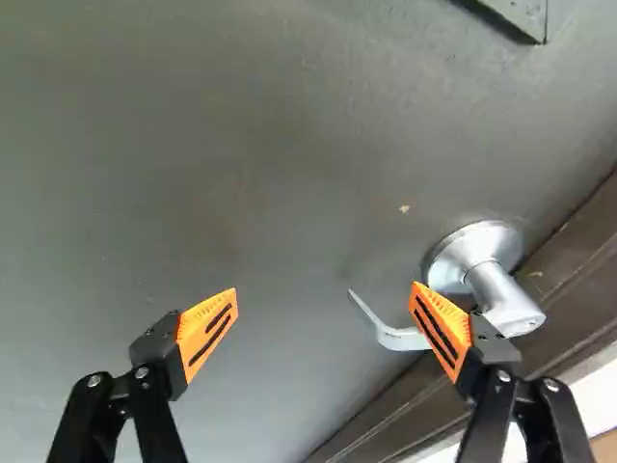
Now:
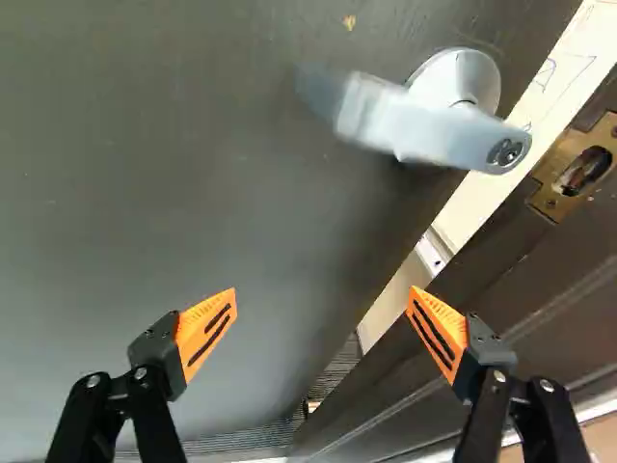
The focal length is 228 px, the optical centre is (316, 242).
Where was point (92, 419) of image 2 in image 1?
on the gripper
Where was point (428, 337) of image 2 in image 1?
on the gripper
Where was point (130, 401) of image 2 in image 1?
on the gripper
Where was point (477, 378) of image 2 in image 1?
on the gripper
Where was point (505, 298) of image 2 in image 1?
hidden
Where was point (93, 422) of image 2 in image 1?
on the gripper
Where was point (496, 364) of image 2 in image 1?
on the gripper
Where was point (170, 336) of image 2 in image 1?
on the gripper
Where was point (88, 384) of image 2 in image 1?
on the gripper
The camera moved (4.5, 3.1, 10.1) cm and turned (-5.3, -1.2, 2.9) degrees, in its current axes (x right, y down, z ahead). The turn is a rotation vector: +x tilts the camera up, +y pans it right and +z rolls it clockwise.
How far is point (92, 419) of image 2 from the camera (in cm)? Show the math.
In image 1: it moves with the camera, so can't triangulate
Depth ~ 8.4 cm
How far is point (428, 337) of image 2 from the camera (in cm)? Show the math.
In image 1: it moves with the camera, so can't triangulate
Depth ~ 15.0 cm
